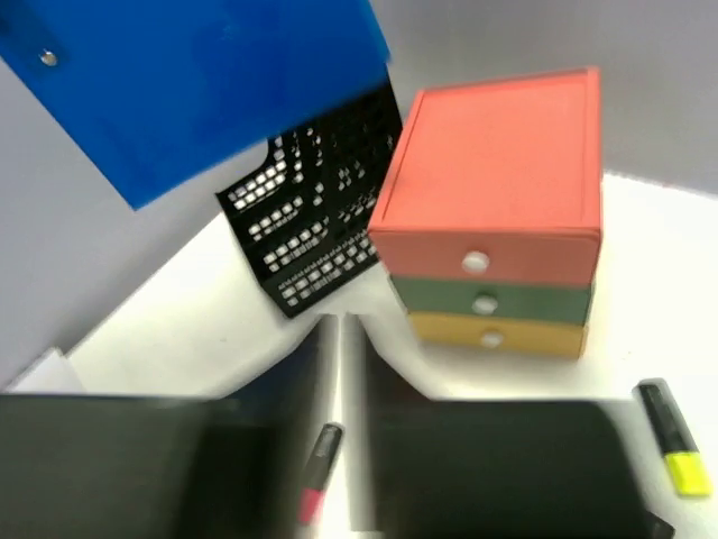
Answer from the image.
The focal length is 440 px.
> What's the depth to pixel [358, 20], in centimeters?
33.7cm.
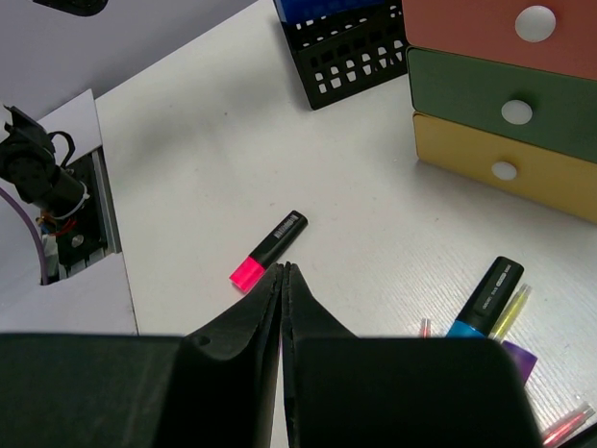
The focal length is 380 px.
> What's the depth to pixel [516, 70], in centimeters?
25.8cm.
